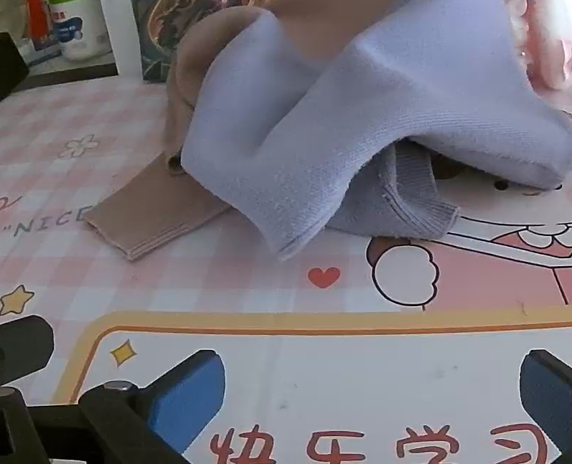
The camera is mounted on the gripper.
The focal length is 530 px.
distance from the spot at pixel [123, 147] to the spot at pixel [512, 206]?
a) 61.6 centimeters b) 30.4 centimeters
b
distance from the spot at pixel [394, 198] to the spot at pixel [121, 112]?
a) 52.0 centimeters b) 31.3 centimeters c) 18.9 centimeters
b
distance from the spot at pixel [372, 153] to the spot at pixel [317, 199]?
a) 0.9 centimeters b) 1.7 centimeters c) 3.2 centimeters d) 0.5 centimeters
c
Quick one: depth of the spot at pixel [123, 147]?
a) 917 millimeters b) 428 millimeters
b
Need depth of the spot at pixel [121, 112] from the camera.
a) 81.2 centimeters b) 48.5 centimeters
b
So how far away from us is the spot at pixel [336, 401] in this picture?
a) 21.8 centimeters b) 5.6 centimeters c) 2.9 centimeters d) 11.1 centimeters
a
